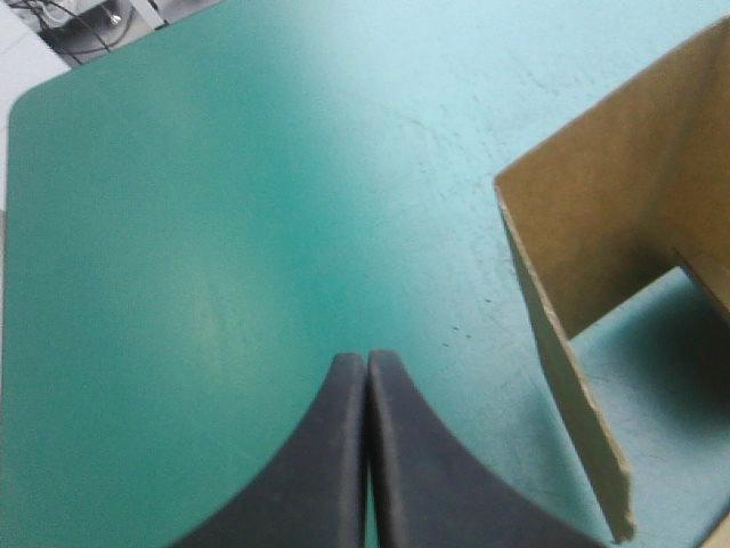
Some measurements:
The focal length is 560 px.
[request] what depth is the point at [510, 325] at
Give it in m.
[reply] By my estimate, the point at [510, 325] is 0.368 meters from the camera.
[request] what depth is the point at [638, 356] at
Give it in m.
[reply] By my estimate, the point at [638, 356] is 0.340 meters from the camera.
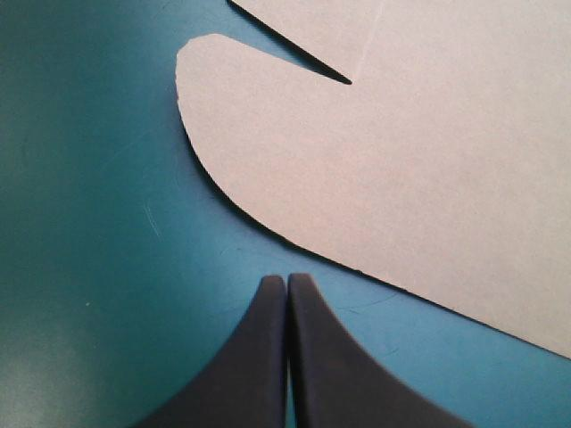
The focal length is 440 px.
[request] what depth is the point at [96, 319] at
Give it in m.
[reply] By my estimate, the point at [96, 319] is 0.194 meters from the camera.
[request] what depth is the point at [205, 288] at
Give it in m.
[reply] By my estimate, the point at [205, 288] is 0.204 meters from the camera.
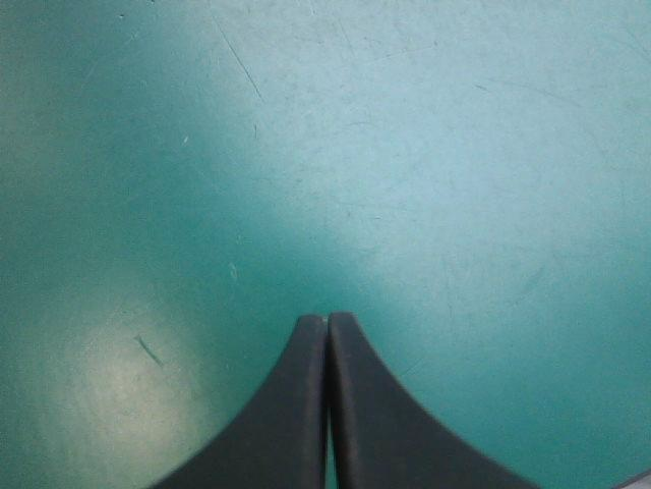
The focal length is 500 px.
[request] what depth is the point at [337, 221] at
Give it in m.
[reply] By my estimate, the point at [337, 221] is 0.237 meters from the camera.
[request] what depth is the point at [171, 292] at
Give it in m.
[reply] By my estimate, the point at [171, 292] is 0.232 meters from the camera.
